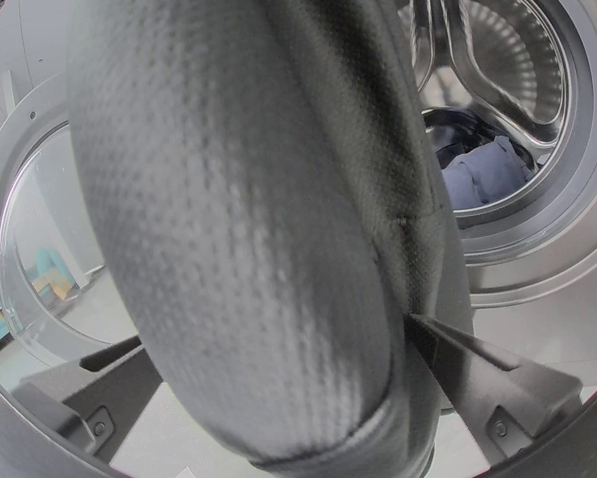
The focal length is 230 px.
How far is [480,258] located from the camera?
201 millimetres

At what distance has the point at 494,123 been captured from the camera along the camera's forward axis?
1.022ft

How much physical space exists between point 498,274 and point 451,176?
17.5 cm

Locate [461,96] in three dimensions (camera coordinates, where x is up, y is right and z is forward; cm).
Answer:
(25.9, 31.4, 31.7)

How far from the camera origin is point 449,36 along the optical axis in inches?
10.03

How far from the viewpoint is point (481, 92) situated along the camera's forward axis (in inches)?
11.29

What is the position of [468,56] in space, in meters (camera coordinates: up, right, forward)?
(0.307, 0.307, 0.258)

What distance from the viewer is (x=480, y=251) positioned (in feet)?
0.647

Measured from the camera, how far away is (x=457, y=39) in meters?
0.251

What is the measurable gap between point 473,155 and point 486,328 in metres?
0.246

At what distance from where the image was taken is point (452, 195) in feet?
0.980

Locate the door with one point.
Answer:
(33, 236)

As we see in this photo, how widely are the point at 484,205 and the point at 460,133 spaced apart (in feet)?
0.818

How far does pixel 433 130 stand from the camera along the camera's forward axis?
405 millimetres
